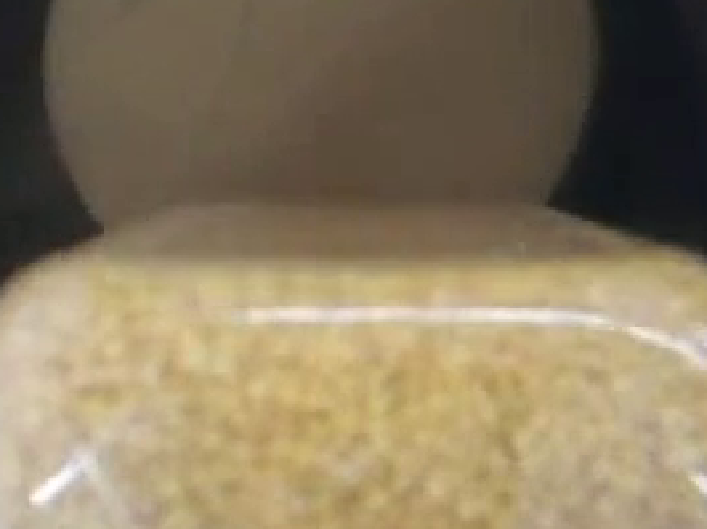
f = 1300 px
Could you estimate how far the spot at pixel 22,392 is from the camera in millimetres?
76mm
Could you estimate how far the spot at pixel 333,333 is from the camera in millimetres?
76mm
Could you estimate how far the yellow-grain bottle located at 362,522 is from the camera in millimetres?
75mm
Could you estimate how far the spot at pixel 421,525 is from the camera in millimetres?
75mm
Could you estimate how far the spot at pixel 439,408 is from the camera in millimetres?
75mm
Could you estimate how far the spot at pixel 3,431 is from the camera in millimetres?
76mm
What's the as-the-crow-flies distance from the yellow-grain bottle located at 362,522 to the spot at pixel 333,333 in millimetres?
11mm
